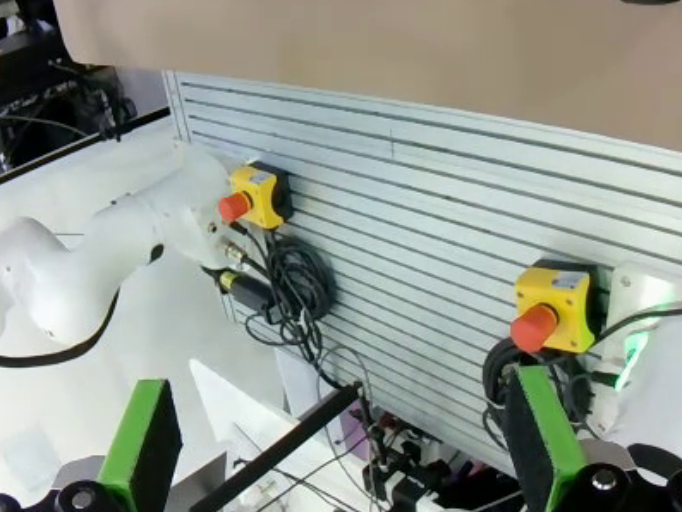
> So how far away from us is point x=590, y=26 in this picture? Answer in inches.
14.6 inches.
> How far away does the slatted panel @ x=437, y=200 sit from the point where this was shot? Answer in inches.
29.0 inches.
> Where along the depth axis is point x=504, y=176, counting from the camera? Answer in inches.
25.6 inches.
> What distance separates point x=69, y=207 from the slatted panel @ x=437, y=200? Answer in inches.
32.0 inches.
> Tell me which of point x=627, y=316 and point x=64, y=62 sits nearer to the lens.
Point x=627, y=316.
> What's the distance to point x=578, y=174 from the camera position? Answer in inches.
22.9 inches.
